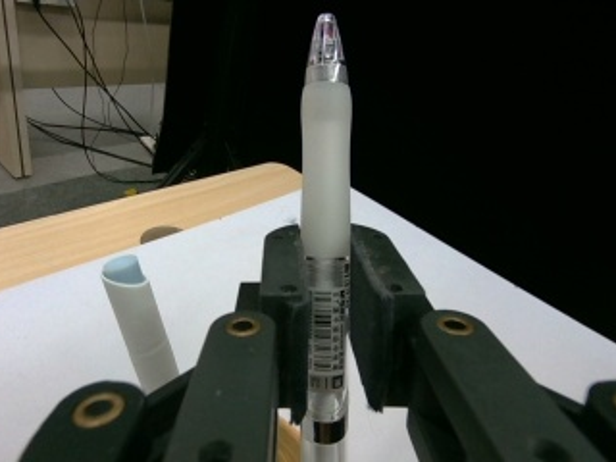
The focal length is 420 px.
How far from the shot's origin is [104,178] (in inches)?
66.50

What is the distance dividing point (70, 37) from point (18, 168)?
524 millimetres

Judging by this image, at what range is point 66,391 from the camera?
9.10 inches

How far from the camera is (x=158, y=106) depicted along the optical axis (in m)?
1.899

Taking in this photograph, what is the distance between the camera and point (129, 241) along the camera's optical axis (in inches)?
15.03

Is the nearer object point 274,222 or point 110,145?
point 274,222

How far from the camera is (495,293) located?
43.1 cm

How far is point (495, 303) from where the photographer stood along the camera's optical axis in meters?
0.416

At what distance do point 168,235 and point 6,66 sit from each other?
4.584 feet

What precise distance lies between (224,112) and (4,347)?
3.829 ft

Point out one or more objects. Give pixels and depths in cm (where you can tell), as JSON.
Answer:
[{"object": "pen", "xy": [326, 193]}, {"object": "pale blue-topped tube", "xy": [139, 322], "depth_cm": 12.5}]

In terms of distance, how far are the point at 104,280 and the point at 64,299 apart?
201 millimetres

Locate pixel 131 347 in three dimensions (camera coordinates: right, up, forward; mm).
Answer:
(-55, -37, 129)

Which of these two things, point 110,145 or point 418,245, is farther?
point 110,145

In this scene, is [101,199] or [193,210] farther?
[101,199]

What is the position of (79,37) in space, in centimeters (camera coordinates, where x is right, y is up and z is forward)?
(-83.0, 70.4, 147.4)

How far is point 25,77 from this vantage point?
1422mm

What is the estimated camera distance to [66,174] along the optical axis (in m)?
1.659
